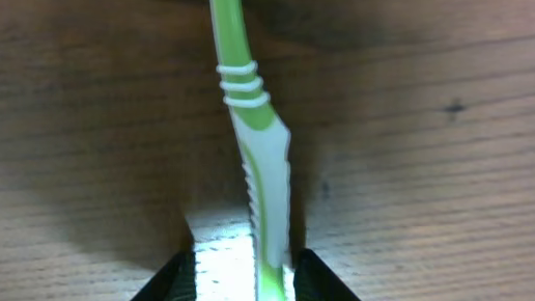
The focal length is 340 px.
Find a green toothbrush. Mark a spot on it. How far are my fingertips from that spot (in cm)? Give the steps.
Where the fingertips would meet: pixel (233, 267), depth ≈ 9.5 cm
Green toothbrush: pixel (260, 130), depth ≈ 8.0 cm
Forward = object depth - fingertip depth = 8.0 - 9.5 = -1.5 cm
Right of the fingertips ≈ 0.7 cm
Down from the fingertips ≈ -3.8 cm
Straight-line distance = sqrt(forward^2 + right^2 + down^2) = sqrt((-1.5)^2 + 0.7^2 + (-3.8)^2) = 4.1 cm
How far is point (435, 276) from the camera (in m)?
0.10
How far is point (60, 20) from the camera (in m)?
0.07
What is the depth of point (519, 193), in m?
0.10
